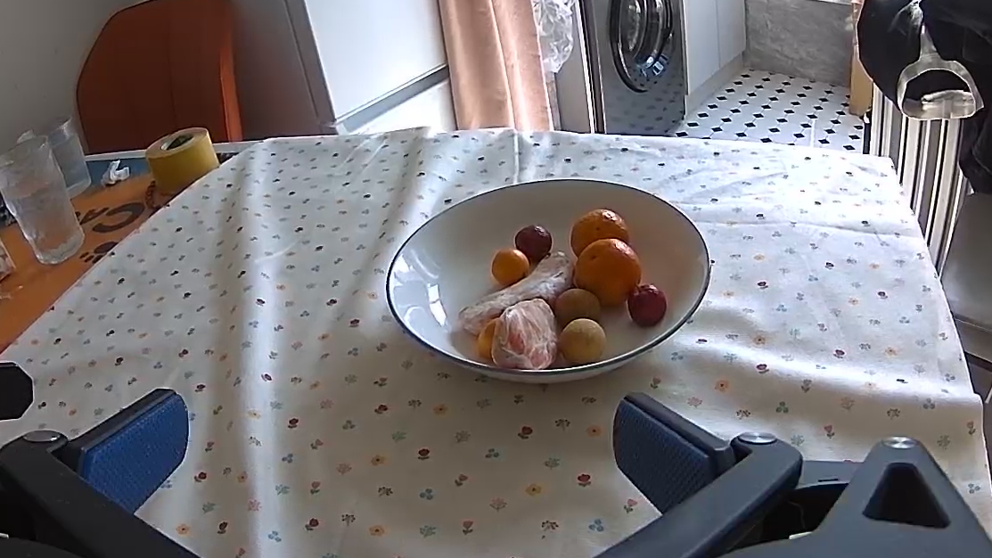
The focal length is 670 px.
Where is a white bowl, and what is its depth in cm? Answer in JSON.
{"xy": [439, 273], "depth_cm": 46.7}
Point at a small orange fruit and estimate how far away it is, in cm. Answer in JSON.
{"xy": [608, 269], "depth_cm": 40.0}
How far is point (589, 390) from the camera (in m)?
0.36
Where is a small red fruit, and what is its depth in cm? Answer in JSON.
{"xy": [647, 306], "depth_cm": 38.3}
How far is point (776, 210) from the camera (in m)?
0.47
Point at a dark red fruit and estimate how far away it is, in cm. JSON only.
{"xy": [534, 241], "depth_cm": 46.5}
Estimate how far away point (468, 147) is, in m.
0.67
